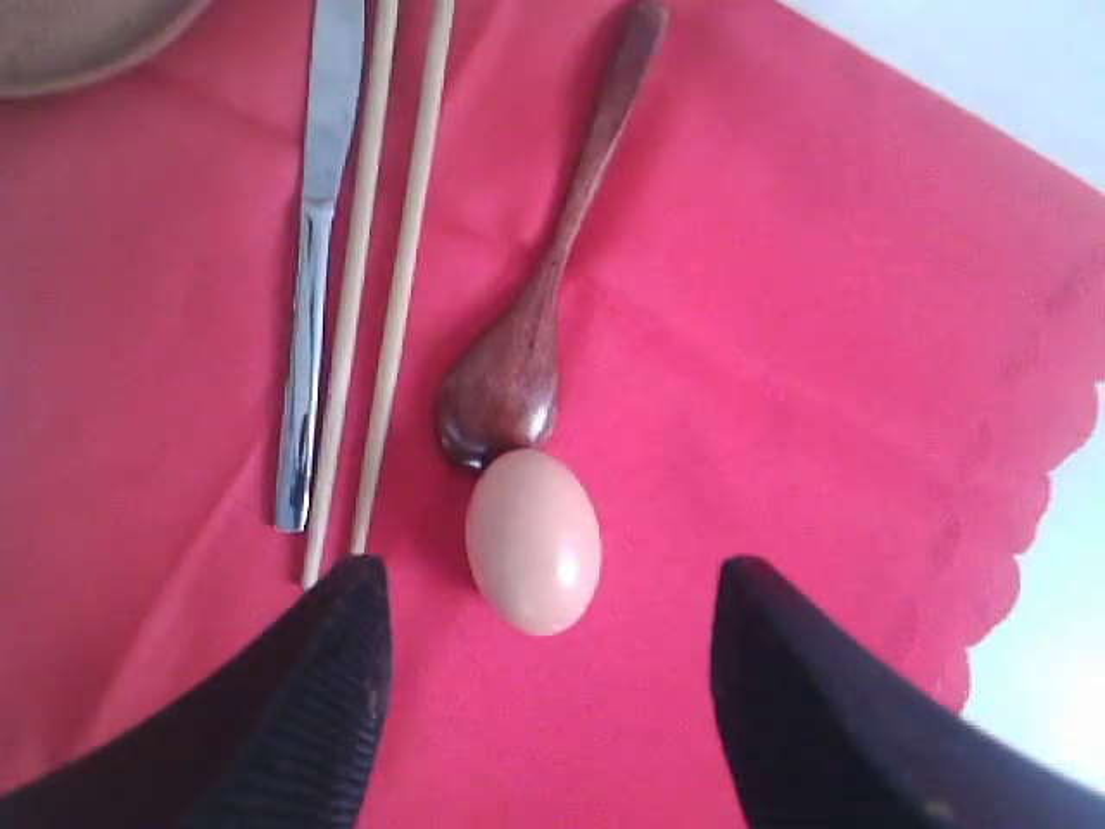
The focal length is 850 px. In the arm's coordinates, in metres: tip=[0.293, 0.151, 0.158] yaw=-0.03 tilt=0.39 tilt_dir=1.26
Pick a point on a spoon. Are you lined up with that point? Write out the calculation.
Spoon: at (496, 405)
Spot straight below the gripper: (491, 499)
Gap right in the image ≈ 0.003 m
Gap up in the image ≈ 0.028 m
Image right, in the arm's axes = (cos(yaw), sin(yaw)) = (cos(-0.03), sin(-0.03)) = (1.000, -0.030)
Image up, in the arm's axes = (-sin(yaw), cos(yaw)) = (0.030, 1.000)
Move = gap right · image right + gap up · image up = 0.003 · (1.000, -0.030) + 0.028 · (0.030, 1.000) = (0.004, 0.028) m
Goal = tip + move = (0.293, 0.151) + (0.004, 0.028) = (0.297, 0.179) m
Length of the move = √(0.004² + 0.028²) = 0.028 m
Lined up (within 0.02 m)? 0.028 ≥ 0.02, so no
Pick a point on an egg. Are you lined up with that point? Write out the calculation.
Egg: at (530, 522)
Spot straight below the gripper: (491, 499)
Gap right in the image ≈ 0.012 m
Gap up in the image ≈ -0.007 m
Image right, in the arm's axes = (cos(yaw), sin(yaw)) = (cos(-0.03), sin(-0.03)) = (1.000, -0.030)
Image up, in the arm's axes = (-sin(yaw), cos(yaw)) = (0.030, 1.000)
Move = gap right · image right + gap up · image up = 0.012 · (1.000, -0.030) + (-0.007) · (0.030, 1.000) = (0.012, -0.007) m
Goal = tip + move = (0.293, 0.151) + (0.012, -0.007) = (0.305, 0.144) m
Length of the move = √(0.012² + (-0.007)²) = 0.014 m
Lined up (within 0.02 m)? 0.014 < 0.02, so yes
